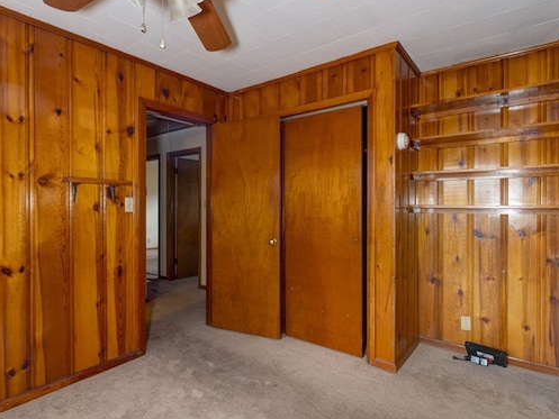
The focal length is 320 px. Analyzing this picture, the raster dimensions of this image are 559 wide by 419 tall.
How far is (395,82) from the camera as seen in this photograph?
2.42 metres

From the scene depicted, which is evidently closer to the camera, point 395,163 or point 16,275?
point 16,275

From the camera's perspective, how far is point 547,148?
248 centimetres

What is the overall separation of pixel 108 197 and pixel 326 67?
80.1 inches

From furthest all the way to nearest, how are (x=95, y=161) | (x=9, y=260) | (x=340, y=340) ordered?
1. (x=340, y=340)
2. (x=95, y=161)
3. (x=9, y=260)

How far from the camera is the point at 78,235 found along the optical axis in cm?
222

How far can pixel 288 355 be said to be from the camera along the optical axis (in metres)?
2.66

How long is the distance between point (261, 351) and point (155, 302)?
6.51 feet

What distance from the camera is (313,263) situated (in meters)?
2.91

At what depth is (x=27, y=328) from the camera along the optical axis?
1.99 m

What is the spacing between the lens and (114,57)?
244cm

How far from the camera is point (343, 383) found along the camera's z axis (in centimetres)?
225

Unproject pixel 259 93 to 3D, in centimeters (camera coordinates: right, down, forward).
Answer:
(-21, -115, 321)

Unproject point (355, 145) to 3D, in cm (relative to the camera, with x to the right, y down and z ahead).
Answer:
(62, -53, 268)

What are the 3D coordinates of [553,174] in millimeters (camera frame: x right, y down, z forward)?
(2000, -255, 2446)

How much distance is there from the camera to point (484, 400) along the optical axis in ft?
6.86

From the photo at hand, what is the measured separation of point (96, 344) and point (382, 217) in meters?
2.31

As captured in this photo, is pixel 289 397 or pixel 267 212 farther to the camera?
pixel 267 212

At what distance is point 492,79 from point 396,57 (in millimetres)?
874

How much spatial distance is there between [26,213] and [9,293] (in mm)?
495

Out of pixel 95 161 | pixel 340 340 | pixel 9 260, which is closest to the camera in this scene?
pixel 9 260

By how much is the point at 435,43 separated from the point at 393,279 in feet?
5.74
